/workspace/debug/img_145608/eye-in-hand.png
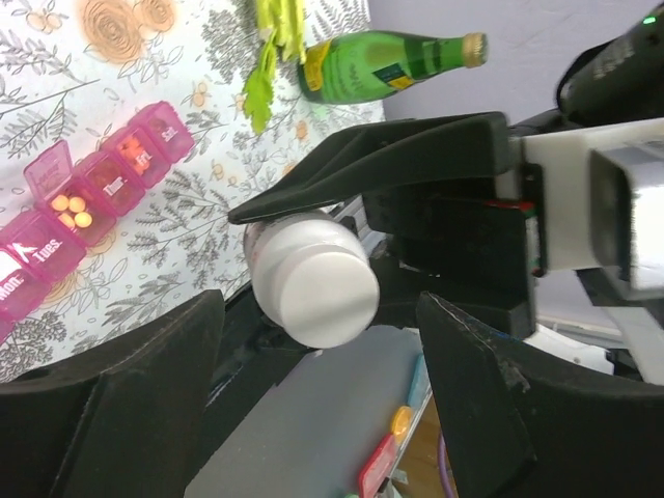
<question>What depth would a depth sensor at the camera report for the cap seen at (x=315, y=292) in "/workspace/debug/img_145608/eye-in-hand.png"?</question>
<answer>Roughly 5.8 in</answer>
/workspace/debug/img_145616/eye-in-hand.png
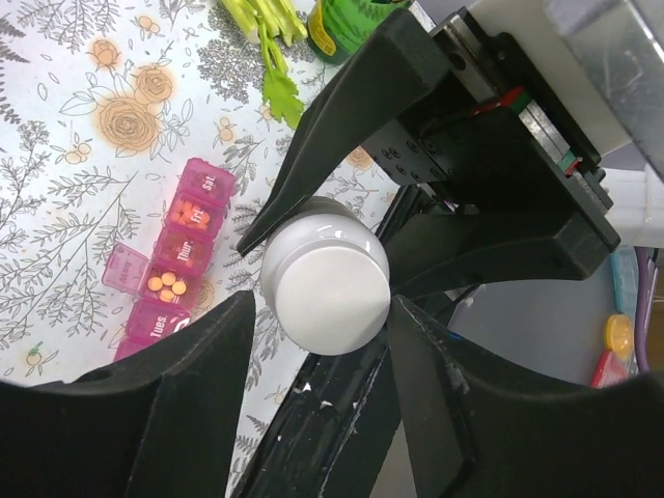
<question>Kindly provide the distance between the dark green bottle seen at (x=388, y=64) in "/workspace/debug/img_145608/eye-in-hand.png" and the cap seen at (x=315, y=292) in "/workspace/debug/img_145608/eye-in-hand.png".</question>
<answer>Roughly 12.1 in</answer>
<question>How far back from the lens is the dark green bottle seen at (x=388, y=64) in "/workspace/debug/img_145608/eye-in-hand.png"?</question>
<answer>Roughly 15.0 in</answer>
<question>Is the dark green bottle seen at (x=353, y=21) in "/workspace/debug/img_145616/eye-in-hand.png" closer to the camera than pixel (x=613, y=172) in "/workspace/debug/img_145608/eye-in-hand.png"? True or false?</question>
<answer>False</answer>
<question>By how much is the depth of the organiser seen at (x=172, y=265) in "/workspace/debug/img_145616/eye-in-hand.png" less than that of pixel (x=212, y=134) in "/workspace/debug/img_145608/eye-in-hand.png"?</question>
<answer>2.2 in</answer>
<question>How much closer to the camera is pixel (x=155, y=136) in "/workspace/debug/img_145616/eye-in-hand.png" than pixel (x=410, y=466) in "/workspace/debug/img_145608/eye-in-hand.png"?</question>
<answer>68.6 in</answer>
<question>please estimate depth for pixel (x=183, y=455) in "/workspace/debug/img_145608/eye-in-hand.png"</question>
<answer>Roughly 4.3 in</answer>
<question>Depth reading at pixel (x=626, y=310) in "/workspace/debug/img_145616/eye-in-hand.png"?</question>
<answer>Roughly 26.7 in</answer>
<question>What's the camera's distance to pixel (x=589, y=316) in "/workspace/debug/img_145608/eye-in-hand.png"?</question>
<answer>Roughly 25.5 in</answer>
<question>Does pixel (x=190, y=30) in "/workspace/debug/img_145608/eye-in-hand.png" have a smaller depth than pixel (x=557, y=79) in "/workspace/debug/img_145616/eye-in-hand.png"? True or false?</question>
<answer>False</answer>
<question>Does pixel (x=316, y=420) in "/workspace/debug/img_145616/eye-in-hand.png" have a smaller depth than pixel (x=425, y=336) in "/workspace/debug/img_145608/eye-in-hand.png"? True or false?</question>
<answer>False</answer>
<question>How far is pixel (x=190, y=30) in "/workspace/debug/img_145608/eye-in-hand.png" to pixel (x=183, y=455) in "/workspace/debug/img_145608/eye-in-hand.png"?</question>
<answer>Roughly 12.8 in</answer>
